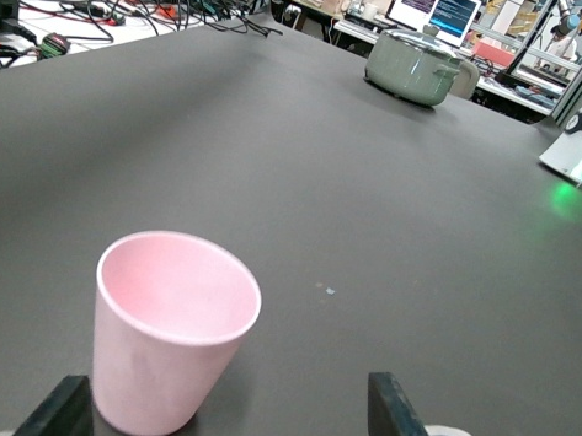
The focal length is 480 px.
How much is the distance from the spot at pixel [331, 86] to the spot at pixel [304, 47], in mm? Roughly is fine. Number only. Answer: 434
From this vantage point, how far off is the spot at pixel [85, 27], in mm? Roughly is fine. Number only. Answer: 852
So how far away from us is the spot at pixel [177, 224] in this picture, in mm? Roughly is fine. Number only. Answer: 408
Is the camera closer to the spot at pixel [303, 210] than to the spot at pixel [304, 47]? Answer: yep
